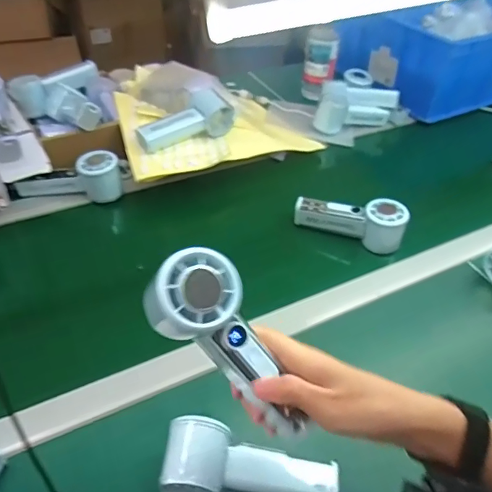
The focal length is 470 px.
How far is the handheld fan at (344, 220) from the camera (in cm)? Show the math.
Edge pixels: (298, 197), (403, 236)
Real size ≈ 16.2 cm
Apparent size = √((403 - 298)² + (236 - 197)²) = 112 px
Depth = focal length · real size / apparent size = 470 · 16.2 / 112 = 68.0 cm
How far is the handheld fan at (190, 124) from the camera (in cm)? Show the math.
Edge pixels: (136, 131), (233, 108)
Real size ≈ 15.8 cm
Apparent size = √((233 - 136)² + (131 - 108)²) = 100 px
Depth = focal length · real size / apparent size = 470 · 15.8 / 100 = 74.3 cm
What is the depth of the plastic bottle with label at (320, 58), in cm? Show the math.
Edge pixels: (324, 24), (316, 101)
Real size ≈ 16.0 cm
Apparent size = √((324 - 316)² + (101 - 24)²) = 77 px
Depth = focal length · real size / apparent size = 470 · 16.0 / 77 = 97.7 cm
